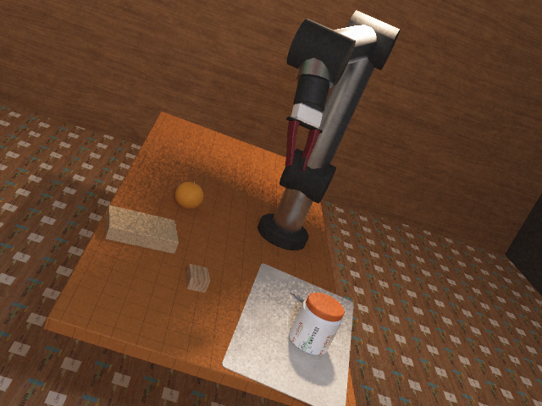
- the block @ (197,278) depth: 1.42 metres
- farther-by the point at (517,358) vs the jar @ (317,324): 1.99 metres
- the point at (419,299) depth from viewpoint: 3.53 metres
- the box @ (141,229) distance to camera: 1.51 metres
- nearer the camera, the point at (385,2) or the point at (184,184): The point at (184,184)
- depth diff the point at (188,124) - the point at (326,171): 0.67 metres
